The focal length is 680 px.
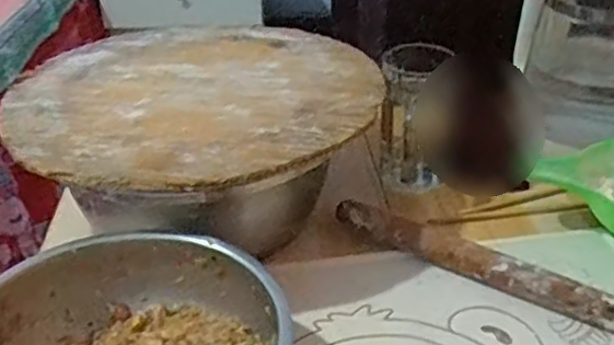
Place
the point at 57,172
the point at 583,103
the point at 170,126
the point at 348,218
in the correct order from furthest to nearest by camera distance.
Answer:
the point at 583,103 > the point at 348,218 > the point at 170,126 > the point at 57,172

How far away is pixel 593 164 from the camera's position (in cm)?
70.0

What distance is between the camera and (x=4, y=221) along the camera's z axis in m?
1.276

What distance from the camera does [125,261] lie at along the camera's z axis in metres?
0.551

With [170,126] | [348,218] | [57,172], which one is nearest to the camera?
[57,172]

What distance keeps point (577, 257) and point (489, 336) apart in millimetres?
138

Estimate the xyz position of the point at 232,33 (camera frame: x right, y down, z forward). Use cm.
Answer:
(-8.8, -16.4, 80.8)

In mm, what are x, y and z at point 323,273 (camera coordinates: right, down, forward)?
(15, 91, 617)

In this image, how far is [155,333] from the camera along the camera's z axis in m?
0.540

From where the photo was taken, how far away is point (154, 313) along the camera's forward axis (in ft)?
1.826

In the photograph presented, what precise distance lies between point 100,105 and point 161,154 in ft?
0.396

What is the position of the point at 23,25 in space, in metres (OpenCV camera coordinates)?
(-0.588, -0.304, 1.424)

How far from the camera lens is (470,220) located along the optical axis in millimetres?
688

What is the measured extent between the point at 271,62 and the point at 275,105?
108 millimetres

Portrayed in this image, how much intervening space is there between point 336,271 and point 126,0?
1.427 m

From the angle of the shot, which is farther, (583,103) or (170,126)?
(583,103)

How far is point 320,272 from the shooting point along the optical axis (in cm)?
61.7

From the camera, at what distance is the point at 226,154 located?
55.5 centimetres

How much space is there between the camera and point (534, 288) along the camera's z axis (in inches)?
22.51

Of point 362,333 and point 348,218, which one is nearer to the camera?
point 362,333

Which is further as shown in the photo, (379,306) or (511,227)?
(511,227)

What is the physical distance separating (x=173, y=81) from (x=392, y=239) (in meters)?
0.265

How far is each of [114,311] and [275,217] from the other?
182 mm
